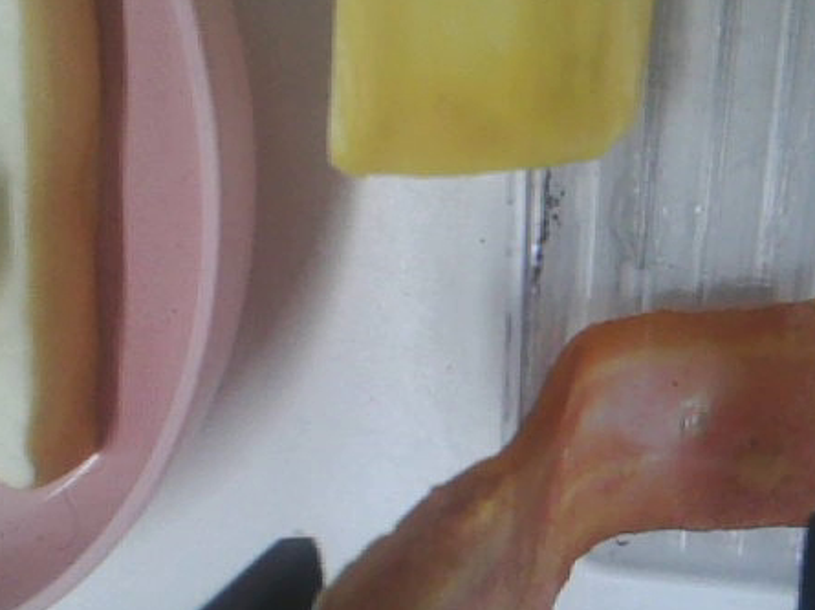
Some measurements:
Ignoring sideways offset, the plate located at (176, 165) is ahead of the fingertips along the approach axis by 6.4 centimeters.
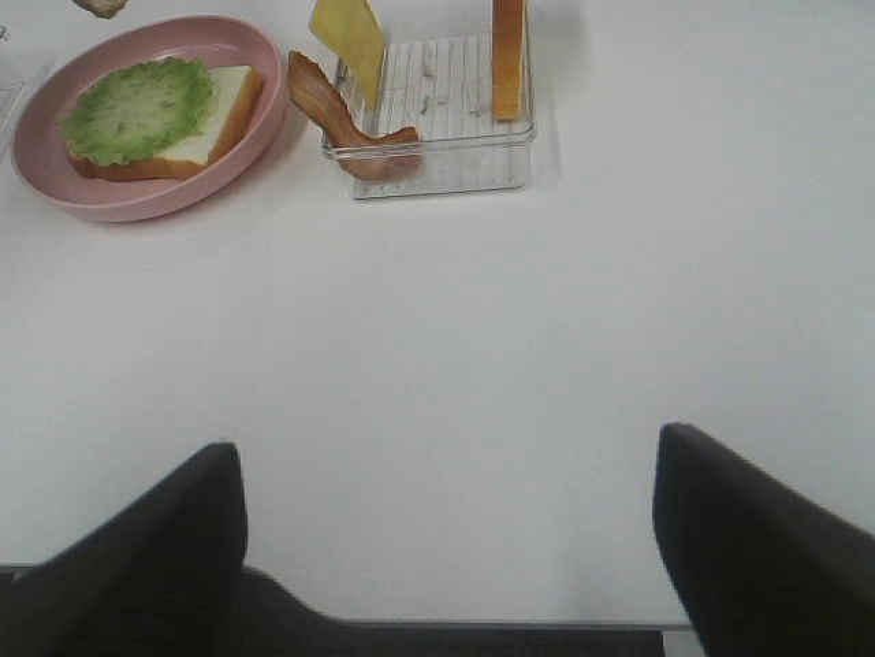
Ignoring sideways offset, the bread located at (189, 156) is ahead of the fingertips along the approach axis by 37.8 centimeters.
